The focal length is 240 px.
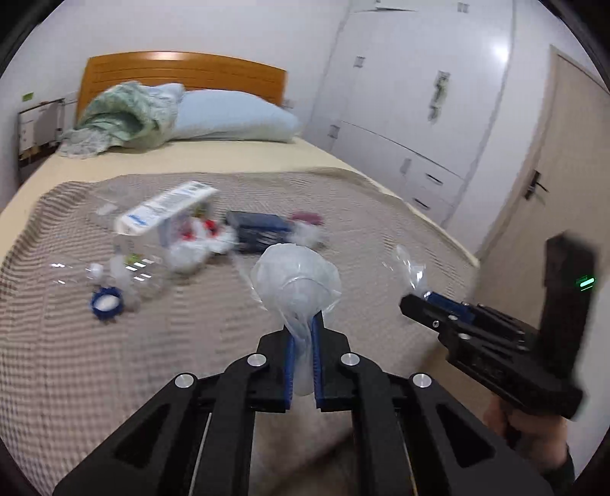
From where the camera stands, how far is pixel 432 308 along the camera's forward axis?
0.144 meters

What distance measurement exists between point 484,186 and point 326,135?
1.433 metres

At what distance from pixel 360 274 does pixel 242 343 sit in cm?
29.2

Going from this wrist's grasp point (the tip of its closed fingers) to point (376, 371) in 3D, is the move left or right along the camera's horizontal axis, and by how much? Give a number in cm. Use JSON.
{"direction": "right", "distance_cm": 2.5}

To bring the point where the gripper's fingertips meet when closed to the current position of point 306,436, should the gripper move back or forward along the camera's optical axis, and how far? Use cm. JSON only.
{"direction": "forward", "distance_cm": 7.4}

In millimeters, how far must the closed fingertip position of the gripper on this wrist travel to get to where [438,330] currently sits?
93

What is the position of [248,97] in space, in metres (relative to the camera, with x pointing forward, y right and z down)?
(1.175, -0.327, -0.972)

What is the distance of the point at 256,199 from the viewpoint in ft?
2.037

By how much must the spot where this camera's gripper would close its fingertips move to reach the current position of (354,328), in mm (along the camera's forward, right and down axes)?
(217, 82, 76)

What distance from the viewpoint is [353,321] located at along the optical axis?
35.8 centimetres

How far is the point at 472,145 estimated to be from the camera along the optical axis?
102.5 cm

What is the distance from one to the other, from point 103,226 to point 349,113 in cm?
195.7

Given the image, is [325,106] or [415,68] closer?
[415,68]

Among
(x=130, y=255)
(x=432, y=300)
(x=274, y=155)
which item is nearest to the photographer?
(x=432, y=300)

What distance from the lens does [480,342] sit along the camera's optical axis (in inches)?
3.73

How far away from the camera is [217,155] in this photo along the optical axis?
2.861 ft

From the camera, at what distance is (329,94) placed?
5.962ft

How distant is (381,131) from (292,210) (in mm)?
1356

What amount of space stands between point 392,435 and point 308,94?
96.17 inches

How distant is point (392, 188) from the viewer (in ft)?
5.124

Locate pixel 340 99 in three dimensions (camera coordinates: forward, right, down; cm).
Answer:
(173.6, 34.4, -139.0)

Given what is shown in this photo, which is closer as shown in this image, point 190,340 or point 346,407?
point 346,407

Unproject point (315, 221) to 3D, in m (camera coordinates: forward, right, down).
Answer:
(0.531, 0.032, -0.081)

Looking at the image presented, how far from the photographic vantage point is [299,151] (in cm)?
125.8

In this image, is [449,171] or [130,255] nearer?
[130,255]

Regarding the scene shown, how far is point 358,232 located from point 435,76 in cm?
141.9

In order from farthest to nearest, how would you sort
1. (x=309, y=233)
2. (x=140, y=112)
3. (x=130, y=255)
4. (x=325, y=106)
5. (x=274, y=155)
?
(x=325, y=106) → (x=274, y=155) → (x=140, y=112) → (x=309, y=233) → (x=130, y=255)
